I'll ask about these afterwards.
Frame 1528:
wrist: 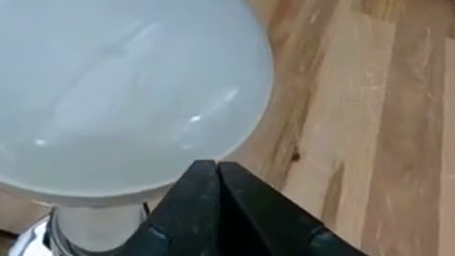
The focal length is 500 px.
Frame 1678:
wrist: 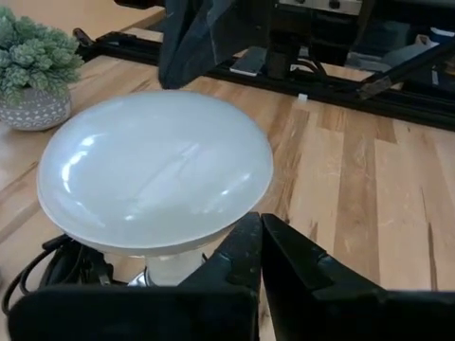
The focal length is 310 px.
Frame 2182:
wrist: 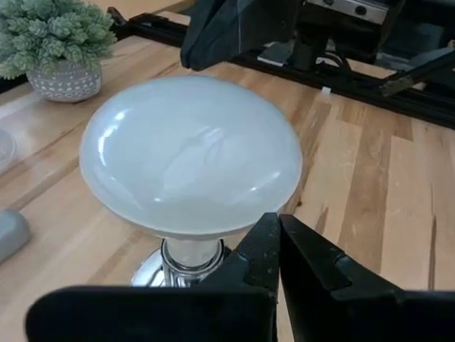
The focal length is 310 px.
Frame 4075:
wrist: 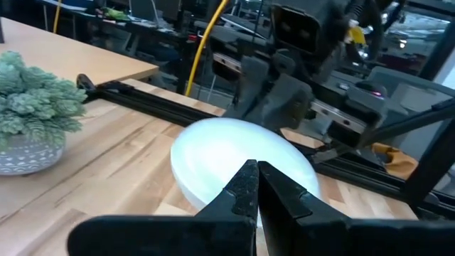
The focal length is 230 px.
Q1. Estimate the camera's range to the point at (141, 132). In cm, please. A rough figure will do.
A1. 45cm

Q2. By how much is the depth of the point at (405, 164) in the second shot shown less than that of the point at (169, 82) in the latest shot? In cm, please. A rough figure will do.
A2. 232cm

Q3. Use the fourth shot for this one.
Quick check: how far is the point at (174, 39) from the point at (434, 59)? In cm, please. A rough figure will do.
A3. 278cm

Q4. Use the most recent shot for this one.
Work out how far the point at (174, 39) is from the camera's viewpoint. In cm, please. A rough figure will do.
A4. 195cm

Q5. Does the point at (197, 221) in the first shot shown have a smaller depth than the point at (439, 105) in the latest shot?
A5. yes

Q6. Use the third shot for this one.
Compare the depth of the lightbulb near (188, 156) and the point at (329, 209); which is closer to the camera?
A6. the lightbulb near (188, 156)

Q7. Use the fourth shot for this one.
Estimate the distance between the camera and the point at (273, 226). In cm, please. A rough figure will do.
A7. 8cm

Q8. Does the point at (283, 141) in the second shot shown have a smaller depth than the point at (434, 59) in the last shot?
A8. yes

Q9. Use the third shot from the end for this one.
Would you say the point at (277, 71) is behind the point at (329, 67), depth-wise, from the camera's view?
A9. no

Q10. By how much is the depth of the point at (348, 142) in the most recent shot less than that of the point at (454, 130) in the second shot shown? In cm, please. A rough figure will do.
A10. 27cm

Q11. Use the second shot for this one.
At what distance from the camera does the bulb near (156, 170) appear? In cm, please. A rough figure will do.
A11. 11cm

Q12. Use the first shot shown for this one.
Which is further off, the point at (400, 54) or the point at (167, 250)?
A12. the point at (400, 54)

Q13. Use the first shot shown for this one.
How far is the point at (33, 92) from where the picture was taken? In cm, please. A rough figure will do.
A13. 11cm

